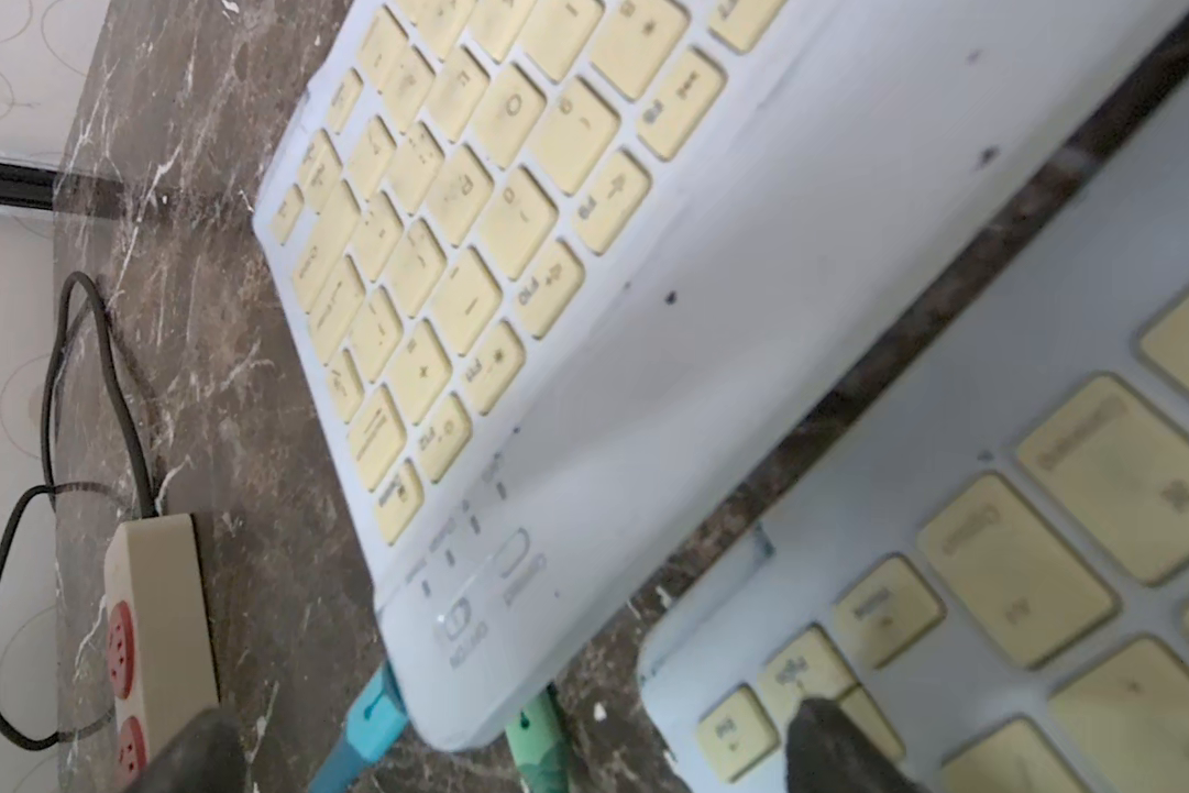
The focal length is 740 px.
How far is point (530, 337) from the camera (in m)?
0.120
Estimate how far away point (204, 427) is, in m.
0.342
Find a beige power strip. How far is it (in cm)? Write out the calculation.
Pixel: (163, 675)
Edges: (105, 653), (209, 642)
Size in pixels = √((209 - 105)² + (653 - 642)²) = 105 px
True size ≈ 4.5 cm
Depth = focal length · true size / size in pixels = 740 · 4.5 / 105 = 31.7 cm
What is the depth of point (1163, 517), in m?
0.079
